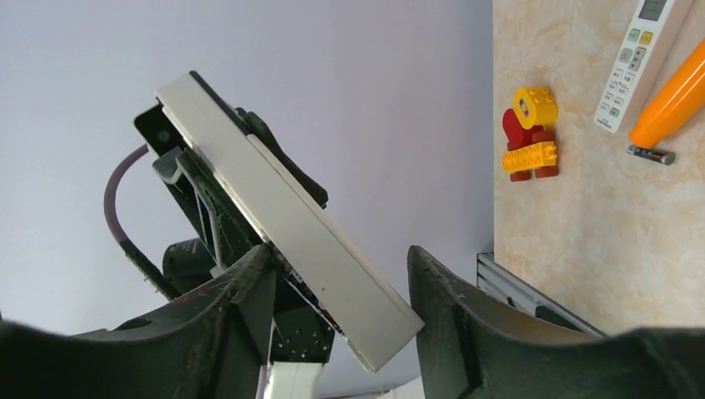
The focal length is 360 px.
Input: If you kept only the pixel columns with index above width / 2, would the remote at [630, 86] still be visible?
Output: yes
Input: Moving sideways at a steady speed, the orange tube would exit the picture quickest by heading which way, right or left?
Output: right
